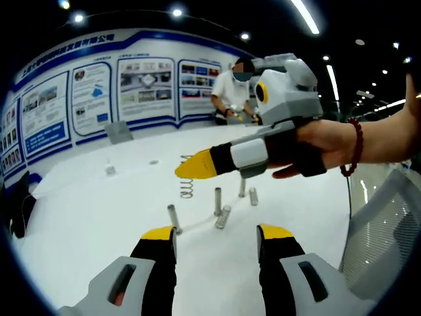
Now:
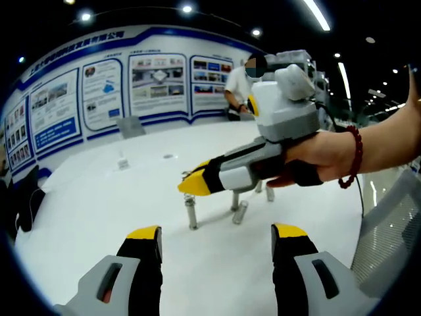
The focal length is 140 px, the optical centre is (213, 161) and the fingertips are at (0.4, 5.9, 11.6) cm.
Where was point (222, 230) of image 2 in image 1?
[205, 235]
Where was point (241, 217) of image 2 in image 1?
[224, 221]
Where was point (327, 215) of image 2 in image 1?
[314, 216]
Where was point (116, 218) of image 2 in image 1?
[107, 225]
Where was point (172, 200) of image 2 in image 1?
[157, 205]
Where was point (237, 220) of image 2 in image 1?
[220, 224]
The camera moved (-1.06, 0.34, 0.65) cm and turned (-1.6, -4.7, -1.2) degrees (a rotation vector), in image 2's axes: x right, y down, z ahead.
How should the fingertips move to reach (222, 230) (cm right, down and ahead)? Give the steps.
Same point in image 1: (205, 235)
Lens distortion: small
Without the rotation = (205, 235) rotated by (1.6, 4.7, 1.2) degrees = (215, 230)
Disparity in x = 215 - 222 = -7 px, too small to triangulate
Depth by eye ~ 20.5 cm
Right of the camera ~ 1.4 cm
Down from the camera ~ 11.2 cm
From the fingertips = (right, down, depth) - fingertips = (1.4, 11.2, 20.5) - (0.4, 5.9, 11.6) = (1.0, 5.3, 8.9) cm
Between the fingers? no
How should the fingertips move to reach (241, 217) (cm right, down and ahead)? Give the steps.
Same point in image 1: (224, 221)
Lens distortion: small
Without the rotation = (224, 221) rotated by (1.6, 4.7, 1.2) degrees = (234, 217)
Disparity in x = 234 - 241 = -7 px, too small to triangulate
Depth by eye ~ 22.5 cm
Right of the camera ~ 4.9 cm
Down from the camera ~ 9.8 cm
From the fingertips = (right, down, depth) - fingertips = (4.9, 9.8, 22.5) - (0.4, 5.9, 11.6) = (4.5, 3.9, 10.9) cm
Between the fingers? no
